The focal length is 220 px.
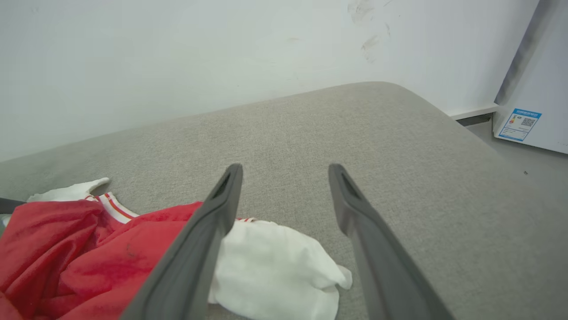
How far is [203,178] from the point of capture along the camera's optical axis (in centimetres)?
27.6

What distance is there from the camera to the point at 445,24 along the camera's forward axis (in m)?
0.57

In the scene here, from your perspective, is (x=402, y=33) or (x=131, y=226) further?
(x=402, y=33)

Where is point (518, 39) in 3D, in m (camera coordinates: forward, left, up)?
(0.619, -0.723, 0.361)

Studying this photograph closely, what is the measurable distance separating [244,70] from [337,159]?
417 mm

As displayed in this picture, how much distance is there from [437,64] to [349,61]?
289 millimetres

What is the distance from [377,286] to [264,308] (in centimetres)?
11.2

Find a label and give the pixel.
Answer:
[528, 119]

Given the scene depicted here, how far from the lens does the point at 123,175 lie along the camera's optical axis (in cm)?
30.9

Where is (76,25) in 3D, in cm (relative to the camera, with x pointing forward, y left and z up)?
(46.1, 46.2, 29.5)

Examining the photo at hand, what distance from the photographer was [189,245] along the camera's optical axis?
0.214ft

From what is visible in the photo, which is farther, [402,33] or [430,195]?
[402,33]

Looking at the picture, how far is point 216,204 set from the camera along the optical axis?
8.1cm

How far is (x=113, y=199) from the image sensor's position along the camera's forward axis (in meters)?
0.27

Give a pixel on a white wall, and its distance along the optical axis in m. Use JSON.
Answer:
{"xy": [177, 53], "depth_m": 0.528}

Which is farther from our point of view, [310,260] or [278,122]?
[278,122]

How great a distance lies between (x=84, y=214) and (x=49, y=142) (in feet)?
2.14

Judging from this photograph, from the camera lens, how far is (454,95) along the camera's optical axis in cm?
72.1

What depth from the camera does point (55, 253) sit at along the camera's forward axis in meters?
0.18
